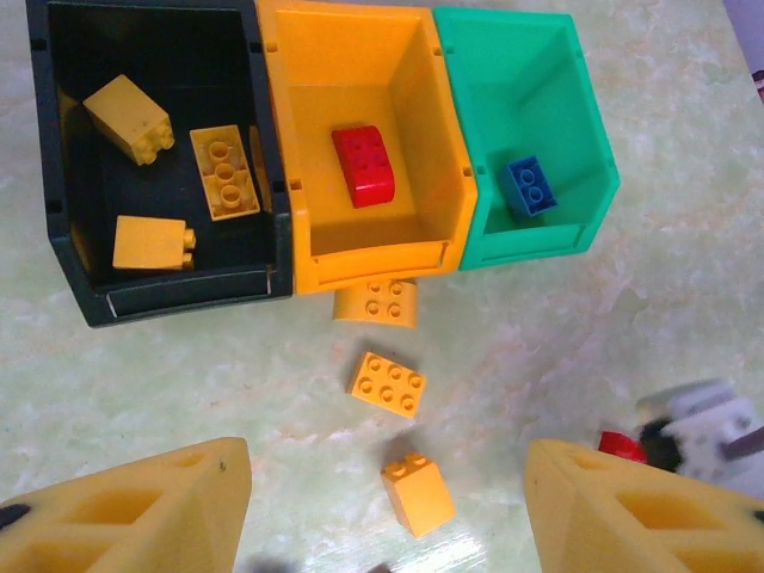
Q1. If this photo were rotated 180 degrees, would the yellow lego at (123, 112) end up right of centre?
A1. yes

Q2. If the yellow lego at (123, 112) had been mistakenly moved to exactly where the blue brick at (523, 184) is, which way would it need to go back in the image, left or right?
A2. left

